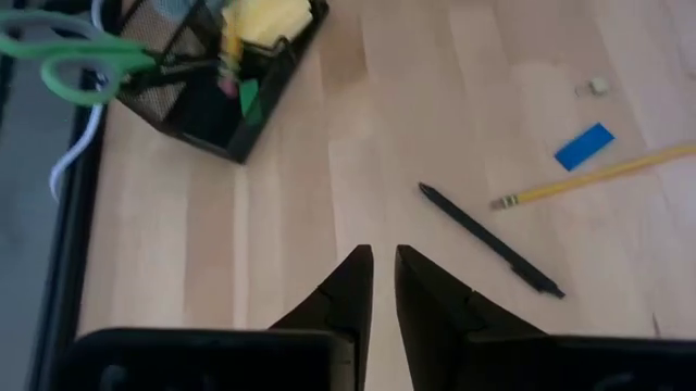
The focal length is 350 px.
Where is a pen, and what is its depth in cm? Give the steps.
Pixel: (489, 239)
Opposite edges: (419, 185), (560, 298)
Apparent span = √((560 - 419)² + (298 - 185)²) = 181 px
True span ≈ 14.4 cm
Depth = focal length · true span / apparent span = 350 · 14.4 / 181 = 27.8 cm
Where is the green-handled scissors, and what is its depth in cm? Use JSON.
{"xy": [65, 59], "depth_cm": 23.5}
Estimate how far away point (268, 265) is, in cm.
31.3
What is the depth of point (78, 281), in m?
0.324
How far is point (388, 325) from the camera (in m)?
0.286
